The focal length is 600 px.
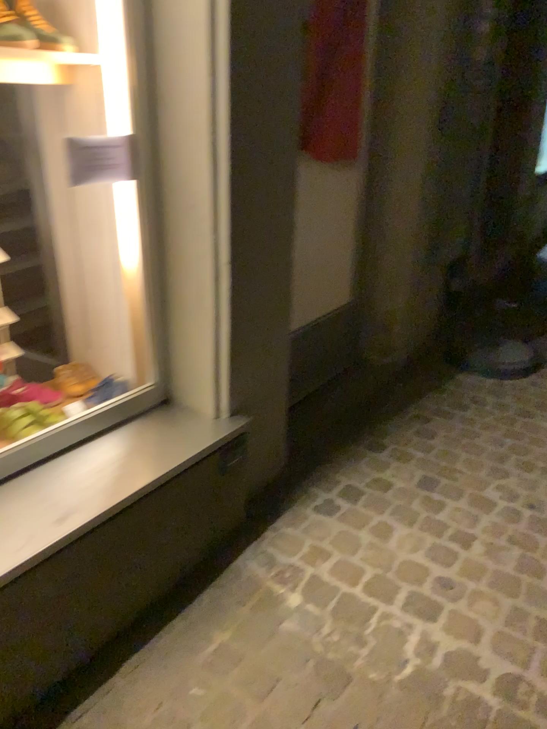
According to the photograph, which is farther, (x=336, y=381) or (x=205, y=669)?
(x=336, y=381)

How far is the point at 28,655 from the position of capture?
137cm

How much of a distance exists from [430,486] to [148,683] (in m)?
1.18

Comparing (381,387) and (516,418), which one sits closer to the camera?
(516,418)

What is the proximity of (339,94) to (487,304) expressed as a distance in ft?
6.98

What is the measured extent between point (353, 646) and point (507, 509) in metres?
0.79

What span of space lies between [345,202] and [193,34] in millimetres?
1368

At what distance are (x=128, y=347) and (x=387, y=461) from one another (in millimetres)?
1085

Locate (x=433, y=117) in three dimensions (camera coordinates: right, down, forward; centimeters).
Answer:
(72, -108, 271)

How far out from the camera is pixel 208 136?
62.8 inches

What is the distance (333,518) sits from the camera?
2.03m

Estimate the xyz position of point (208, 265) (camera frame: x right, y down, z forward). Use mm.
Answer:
(-180, -256, 1679)

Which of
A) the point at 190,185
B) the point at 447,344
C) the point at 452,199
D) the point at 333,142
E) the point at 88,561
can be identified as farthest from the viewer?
the point at 447,344

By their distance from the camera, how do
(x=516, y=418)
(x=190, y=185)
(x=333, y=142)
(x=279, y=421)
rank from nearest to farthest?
(x=190, y=185), (x=333, y=142), (x=279, y=421), (x=516, y=418)

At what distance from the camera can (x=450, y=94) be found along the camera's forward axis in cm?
270

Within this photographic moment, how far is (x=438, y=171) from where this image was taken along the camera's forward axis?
2807 millimetres

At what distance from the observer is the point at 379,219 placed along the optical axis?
286 cm

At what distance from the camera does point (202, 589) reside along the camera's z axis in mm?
1745

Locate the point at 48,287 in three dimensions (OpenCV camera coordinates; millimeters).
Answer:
(-779, -240, 2094)

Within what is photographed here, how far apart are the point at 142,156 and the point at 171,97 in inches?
7.0

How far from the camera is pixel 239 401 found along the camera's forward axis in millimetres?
1955

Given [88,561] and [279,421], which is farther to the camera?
[279,421]

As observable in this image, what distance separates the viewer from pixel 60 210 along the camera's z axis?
200cm
